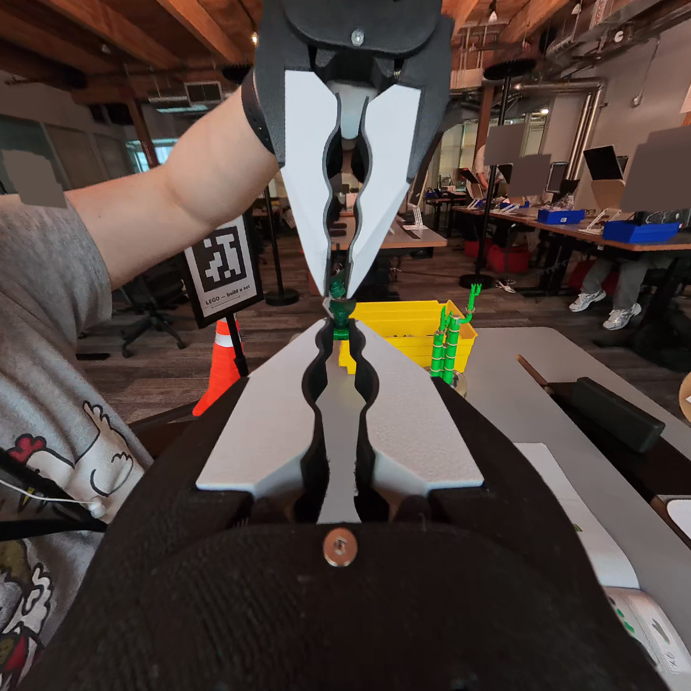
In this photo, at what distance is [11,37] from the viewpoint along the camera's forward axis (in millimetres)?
3864

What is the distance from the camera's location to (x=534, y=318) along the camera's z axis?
253.2 cm

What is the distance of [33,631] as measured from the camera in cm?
24.1

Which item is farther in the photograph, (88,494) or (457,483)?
(88,494)

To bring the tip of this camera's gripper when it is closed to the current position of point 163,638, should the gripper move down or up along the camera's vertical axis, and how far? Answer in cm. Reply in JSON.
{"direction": "down", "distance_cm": 5.4}

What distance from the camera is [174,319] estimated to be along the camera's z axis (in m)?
2.862

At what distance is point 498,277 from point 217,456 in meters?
3.997

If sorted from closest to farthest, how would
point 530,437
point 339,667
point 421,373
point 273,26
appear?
1. point 339,667
2. point 421,373
3. point 273,26
4. point 530,437

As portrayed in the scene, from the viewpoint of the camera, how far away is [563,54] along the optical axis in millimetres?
4640

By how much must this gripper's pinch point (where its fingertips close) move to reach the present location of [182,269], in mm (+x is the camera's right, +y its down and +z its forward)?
(-409, -179, 578)

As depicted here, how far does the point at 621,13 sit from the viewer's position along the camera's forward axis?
3307 mm

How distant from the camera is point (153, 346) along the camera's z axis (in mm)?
2403

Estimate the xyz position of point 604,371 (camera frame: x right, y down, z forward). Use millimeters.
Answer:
(571, 57, 638)

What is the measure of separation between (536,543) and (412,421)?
35 millimetres

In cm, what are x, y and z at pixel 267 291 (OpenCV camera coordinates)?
(-88.8, -61.6, 331.8)

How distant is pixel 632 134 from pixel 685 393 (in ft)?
23.453

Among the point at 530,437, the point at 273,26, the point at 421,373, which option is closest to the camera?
the point at 421,373

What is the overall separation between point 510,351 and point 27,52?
25.529 feet

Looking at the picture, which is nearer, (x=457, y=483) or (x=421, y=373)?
(x=457, y=483)

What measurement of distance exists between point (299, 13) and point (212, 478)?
18.4 cm

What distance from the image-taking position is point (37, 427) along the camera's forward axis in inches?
10.96

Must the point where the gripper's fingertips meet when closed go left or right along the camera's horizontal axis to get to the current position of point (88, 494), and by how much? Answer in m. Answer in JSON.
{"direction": "left", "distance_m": 0.272}

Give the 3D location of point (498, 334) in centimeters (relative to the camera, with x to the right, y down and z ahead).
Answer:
(43.0, -3.0, 81.3)

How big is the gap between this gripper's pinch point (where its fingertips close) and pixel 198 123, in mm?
271

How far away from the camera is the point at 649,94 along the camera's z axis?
14.805ft

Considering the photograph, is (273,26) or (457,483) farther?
(273,26)

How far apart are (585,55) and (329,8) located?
747.2cm
